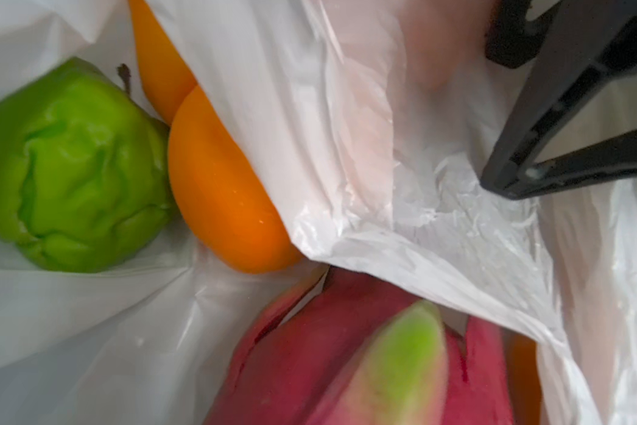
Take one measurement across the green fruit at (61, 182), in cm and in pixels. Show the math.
Physical span ≈ 5.1 cm
Endpoints: (12, 242), (130, 100)
Apparent span = √((130 − 12)² + (242 − 100)²) = 185 px
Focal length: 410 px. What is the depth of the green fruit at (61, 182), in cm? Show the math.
Distance = focal length × physical span ÷ apparent span = 410 × 5.1 ÷ 185 = 11.3 cm
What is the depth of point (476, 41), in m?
0.14
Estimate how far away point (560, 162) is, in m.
0.11
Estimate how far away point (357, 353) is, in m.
0.08
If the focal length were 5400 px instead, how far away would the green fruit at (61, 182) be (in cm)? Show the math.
Distance = focal length × physical span ÷ apparent span = 5400 × 5.1 ÷ 185 = 148.9 cm
